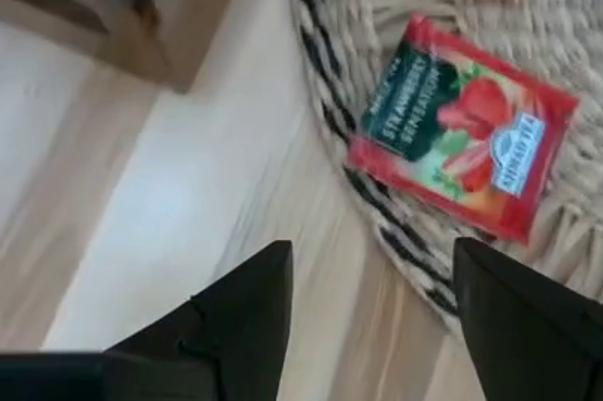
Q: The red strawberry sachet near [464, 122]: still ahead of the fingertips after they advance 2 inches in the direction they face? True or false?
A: True
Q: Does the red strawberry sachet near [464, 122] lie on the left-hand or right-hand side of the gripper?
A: Right
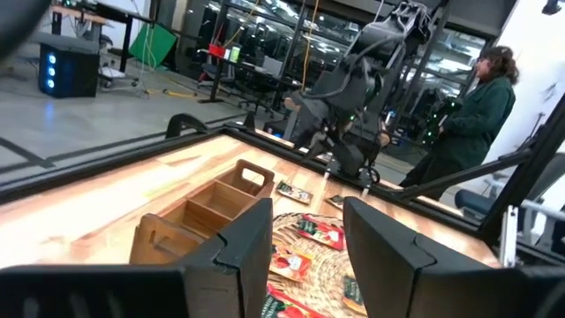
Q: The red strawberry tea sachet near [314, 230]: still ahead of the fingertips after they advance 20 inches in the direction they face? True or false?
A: False
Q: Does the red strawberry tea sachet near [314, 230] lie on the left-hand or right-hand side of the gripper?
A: Right
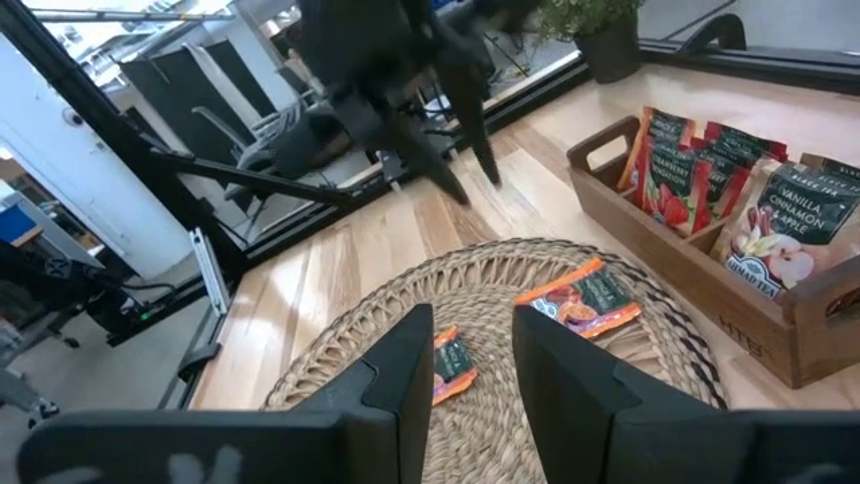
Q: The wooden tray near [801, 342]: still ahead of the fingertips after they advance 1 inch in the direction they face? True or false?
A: True
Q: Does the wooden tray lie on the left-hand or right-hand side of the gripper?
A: Right
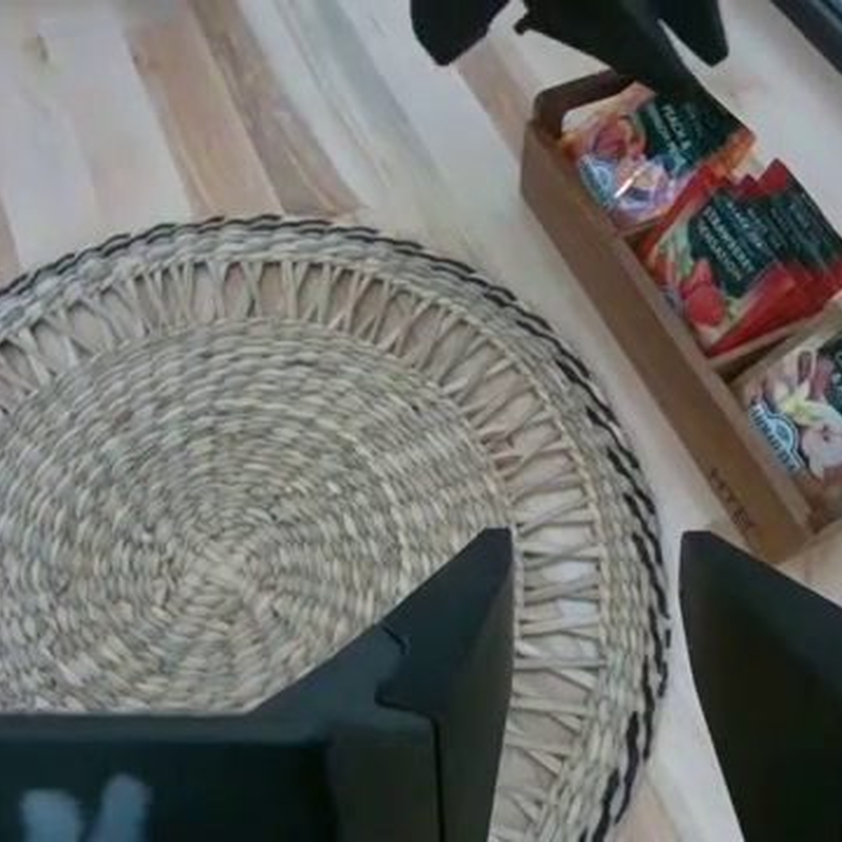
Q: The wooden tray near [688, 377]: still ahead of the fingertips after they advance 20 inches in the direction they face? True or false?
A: False
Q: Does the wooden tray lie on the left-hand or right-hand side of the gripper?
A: Right
